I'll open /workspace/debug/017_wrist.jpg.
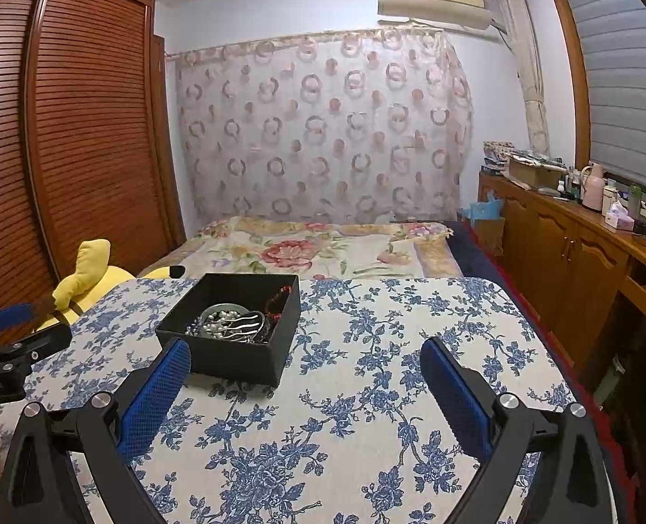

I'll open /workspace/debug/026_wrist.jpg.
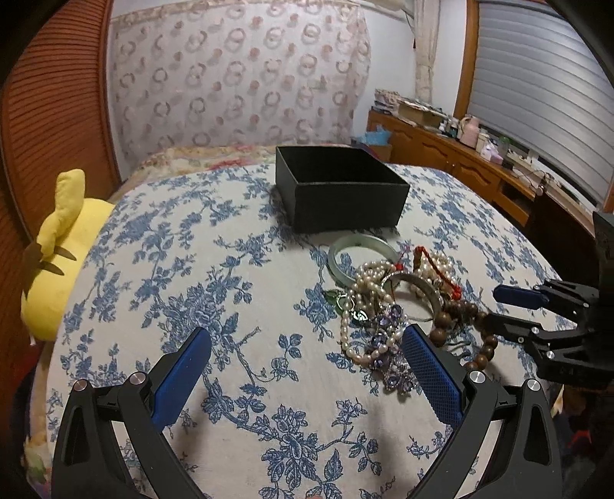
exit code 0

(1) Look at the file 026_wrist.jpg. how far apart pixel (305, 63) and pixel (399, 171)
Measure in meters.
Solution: 1.87 m
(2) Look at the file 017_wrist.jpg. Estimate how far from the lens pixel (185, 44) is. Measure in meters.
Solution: 1.65 m
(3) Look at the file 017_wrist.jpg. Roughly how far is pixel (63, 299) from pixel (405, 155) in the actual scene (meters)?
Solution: 2.13 m
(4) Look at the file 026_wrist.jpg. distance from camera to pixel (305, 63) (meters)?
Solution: 1.50 m
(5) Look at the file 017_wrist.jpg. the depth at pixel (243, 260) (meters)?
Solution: 1.18 m
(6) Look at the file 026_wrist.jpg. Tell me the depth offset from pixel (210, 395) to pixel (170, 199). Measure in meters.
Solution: 0.16 m
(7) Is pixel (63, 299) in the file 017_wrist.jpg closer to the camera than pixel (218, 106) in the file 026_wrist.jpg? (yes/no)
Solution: yes
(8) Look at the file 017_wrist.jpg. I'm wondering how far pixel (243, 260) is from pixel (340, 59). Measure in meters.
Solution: 1.64 m
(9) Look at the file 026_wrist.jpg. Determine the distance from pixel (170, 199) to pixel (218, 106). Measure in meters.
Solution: 1.86 m
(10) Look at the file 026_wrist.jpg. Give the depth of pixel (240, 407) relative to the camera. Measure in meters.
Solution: 0.12 m
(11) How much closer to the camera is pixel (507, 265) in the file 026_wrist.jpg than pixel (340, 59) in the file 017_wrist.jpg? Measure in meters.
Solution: 1.46 m
